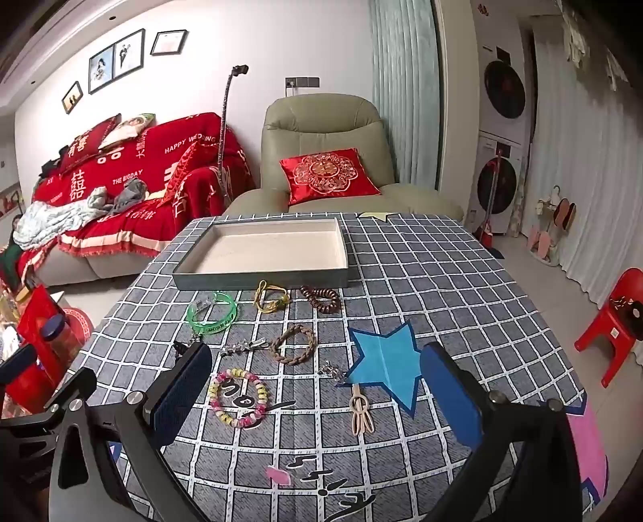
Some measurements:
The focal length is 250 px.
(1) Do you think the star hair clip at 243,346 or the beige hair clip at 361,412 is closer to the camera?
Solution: the beige hair clip
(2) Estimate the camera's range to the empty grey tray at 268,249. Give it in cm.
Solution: 48.4 centimetres
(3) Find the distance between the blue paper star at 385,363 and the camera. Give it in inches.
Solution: 10.3 inches
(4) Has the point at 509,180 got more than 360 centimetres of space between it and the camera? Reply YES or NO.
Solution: NO
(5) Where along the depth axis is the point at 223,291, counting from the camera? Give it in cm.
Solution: 37.9 centimetres
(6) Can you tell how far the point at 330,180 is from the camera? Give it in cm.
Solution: 106.2 centimetres
